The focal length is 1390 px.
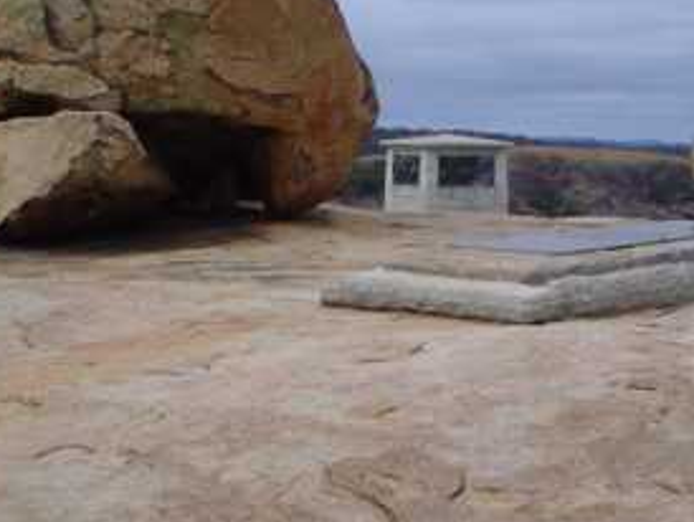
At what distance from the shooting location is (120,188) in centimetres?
779

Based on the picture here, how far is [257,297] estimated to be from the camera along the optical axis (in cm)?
622

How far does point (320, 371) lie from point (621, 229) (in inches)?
148

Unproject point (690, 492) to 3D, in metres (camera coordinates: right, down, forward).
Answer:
(0.82, 0.55, 3.32)

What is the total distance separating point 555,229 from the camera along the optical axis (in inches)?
349

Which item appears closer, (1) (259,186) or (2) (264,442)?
(2) (264,442)

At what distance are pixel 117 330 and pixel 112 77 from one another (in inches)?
113

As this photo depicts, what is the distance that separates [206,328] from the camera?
5449 millimetres

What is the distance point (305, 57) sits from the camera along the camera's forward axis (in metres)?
8.38

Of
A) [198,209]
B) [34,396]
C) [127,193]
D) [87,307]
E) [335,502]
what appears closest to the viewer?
[335,502]

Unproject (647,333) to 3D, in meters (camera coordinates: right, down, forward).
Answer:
(1.05, 0.26, 4.93)

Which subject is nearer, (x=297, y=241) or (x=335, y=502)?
(x=335, y=502)

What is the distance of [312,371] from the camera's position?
14.8ft

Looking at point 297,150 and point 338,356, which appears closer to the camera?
point 338,356

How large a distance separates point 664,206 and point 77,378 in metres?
10.4

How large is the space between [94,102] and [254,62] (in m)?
0.95

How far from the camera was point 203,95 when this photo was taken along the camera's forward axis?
8071 millimetres

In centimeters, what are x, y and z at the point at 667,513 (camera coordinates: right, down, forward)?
(74, 58, 322)

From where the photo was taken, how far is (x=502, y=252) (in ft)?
22.0

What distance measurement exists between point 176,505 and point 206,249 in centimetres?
453

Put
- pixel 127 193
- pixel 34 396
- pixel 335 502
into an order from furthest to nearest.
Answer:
pixel 127 193 → pixel 34 396 → pixel 335 502

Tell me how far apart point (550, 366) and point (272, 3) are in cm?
446

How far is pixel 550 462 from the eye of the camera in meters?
3.55
